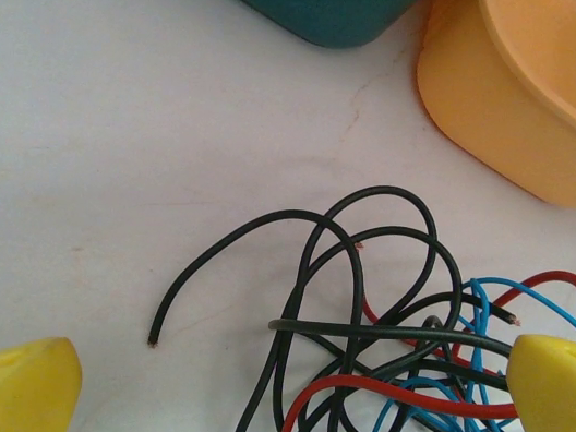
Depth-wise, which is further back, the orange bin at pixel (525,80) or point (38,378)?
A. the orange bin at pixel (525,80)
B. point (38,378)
A.
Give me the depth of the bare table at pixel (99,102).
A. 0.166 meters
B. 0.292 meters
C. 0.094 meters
A.
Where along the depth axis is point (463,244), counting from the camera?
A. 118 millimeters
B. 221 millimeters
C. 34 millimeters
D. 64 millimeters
B.
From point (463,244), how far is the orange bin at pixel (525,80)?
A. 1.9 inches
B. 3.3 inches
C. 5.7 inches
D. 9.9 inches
B.
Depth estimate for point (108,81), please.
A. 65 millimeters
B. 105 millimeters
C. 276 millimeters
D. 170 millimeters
D.
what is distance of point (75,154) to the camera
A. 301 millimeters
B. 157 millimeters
B.
